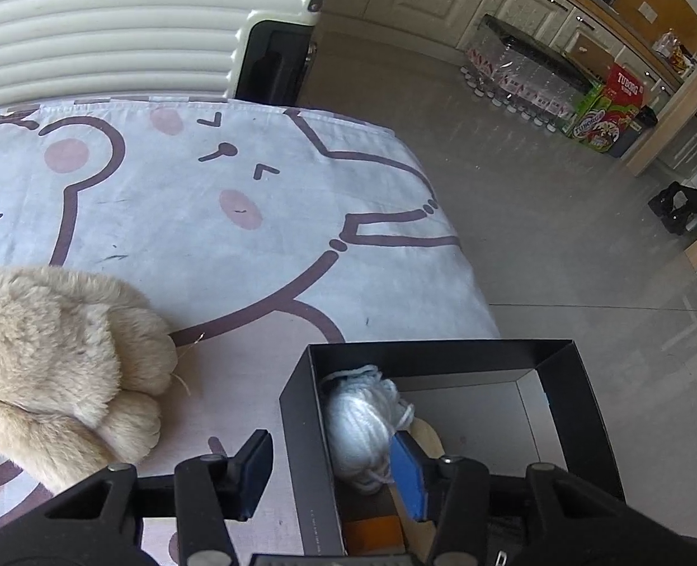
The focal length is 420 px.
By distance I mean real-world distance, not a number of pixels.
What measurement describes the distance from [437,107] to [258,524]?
105.0 cm

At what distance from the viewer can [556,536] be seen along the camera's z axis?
0.058 meters

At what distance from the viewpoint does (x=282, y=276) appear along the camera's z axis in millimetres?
297

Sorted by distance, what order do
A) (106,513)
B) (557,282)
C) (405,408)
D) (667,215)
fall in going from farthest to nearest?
(667,215) > (557,282) > (405,408) > (106,513)

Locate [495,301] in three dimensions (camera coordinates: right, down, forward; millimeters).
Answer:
(232, 25, 632)

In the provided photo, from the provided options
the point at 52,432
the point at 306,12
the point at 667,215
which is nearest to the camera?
the point at 52,432

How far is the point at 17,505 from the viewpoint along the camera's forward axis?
0.484ft

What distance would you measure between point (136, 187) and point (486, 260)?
1.826 feet

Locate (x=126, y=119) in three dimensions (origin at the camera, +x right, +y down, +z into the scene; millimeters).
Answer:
(-208, -166, 341)

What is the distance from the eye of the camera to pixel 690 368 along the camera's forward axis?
0.809 metres

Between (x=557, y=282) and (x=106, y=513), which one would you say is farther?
(x=557, y=282)

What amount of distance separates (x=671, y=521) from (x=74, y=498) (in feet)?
2.943

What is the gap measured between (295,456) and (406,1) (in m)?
1.331

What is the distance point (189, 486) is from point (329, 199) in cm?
30.8

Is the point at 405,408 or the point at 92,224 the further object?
the point at 92,224

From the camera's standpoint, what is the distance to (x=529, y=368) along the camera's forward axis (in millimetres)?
297

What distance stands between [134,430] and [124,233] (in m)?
0.161

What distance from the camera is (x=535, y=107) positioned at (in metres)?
1.200

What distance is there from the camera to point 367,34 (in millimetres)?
1162

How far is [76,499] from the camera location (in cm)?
6.7

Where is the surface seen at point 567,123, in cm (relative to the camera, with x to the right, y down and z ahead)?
(77.2, -59.3, 126.8)

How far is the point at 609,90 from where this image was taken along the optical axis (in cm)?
115.5

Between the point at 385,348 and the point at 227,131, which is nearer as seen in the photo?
the point at 385,348
